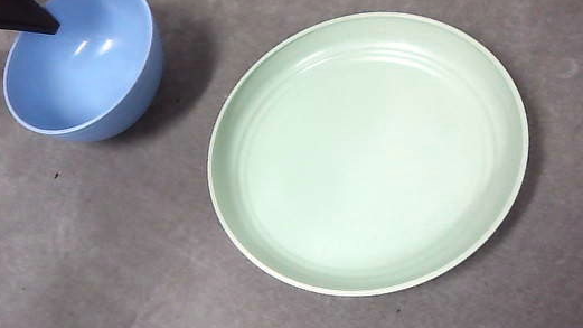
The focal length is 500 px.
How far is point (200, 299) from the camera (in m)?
0.359
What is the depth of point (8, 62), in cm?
41.2
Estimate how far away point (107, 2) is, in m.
0.416
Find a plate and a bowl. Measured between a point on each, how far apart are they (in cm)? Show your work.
Plate: pixel (367, 156), depth ~ 34.7 cm
Bowl: pixel (80, 83), depth ~ 44.3 cm
Offset in the image plane ~ 24.0 cm
Depth offset = 44.3 - 34.7 = 9.6 cm
Distance = sqrt(offset in the image plane**2 + depth offset**2) = sqrt(24.0**2 + 9.6**2) = 25.8 cm
